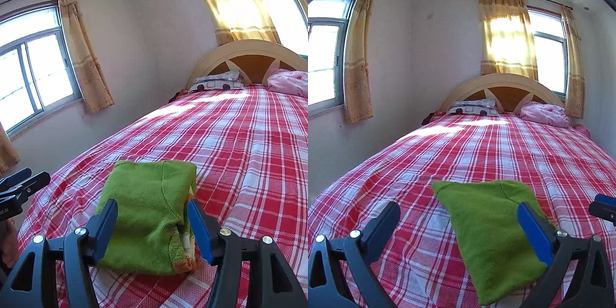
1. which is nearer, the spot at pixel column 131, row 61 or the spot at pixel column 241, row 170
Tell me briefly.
Going with the spot at pixel column 241, row 170.
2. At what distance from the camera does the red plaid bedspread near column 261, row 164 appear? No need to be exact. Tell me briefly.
I'd estimate 0.31 m.
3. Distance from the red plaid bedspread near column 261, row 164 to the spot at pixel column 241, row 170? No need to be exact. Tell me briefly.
Roughly 0.06 m in a straight line.
